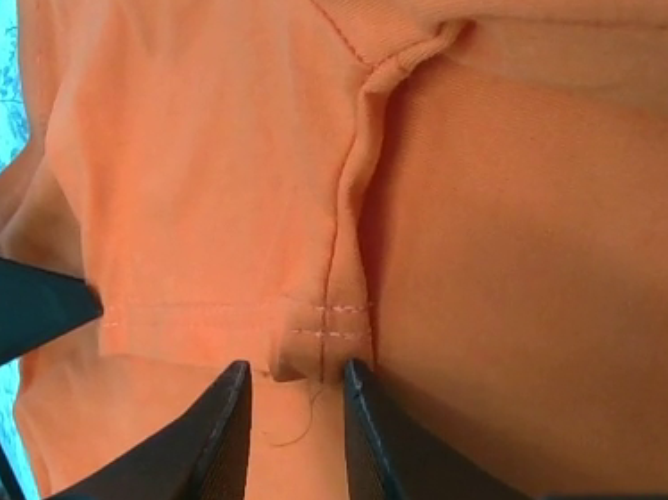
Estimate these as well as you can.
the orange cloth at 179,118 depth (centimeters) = 19.5
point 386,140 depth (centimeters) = 13.6
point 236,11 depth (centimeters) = 16.5
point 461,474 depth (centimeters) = 8.6
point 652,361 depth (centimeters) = 10.1
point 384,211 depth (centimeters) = 13.9
